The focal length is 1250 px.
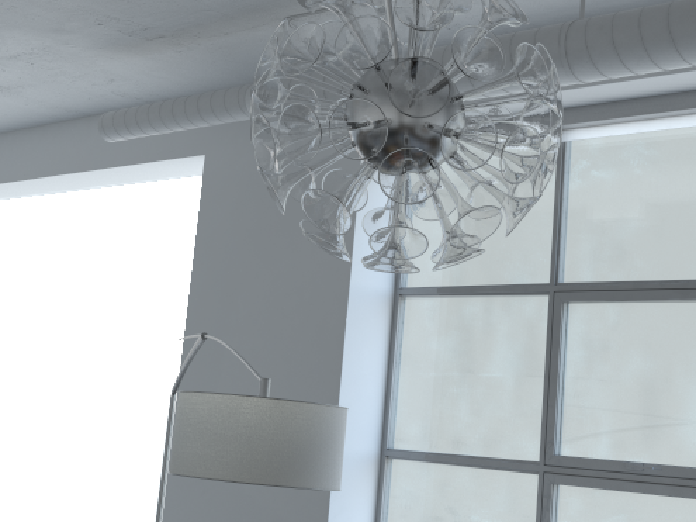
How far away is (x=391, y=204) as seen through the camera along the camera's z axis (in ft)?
7.42

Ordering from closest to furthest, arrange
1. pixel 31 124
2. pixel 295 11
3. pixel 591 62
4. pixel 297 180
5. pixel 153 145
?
pixel 297 180 < pixel 591 62 < pixel 295 11 < pixel 153 145 < pixel 31 124

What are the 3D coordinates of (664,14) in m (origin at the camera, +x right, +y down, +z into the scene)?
(1.05, -0.82, 4.16)

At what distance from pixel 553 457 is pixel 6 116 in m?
4.26

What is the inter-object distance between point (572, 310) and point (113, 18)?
12345 mm

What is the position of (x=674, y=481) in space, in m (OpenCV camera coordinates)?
(1.27, 0.86, 4.98)

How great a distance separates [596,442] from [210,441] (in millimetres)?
14704

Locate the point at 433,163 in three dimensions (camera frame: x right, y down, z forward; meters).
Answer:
(0.13, -0.15, 1.97)

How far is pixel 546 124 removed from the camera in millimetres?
2286

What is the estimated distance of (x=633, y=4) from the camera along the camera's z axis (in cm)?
501

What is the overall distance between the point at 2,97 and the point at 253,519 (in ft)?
9.95

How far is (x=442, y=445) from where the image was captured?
15.5 metres

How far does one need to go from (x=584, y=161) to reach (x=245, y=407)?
50.2 feet

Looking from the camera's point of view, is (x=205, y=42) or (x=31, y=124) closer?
(x=205, y=42)

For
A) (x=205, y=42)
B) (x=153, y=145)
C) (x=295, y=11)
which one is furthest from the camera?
(x=153, y=145)

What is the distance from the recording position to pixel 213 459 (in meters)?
2.96

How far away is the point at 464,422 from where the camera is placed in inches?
627

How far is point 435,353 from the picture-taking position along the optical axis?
16.1 metres

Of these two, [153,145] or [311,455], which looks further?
[153,145]

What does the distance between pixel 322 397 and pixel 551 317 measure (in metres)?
1.15

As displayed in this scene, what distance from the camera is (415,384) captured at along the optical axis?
15.8m

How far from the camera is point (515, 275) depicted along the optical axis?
654 inches

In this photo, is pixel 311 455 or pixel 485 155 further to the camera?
pixel 311 455
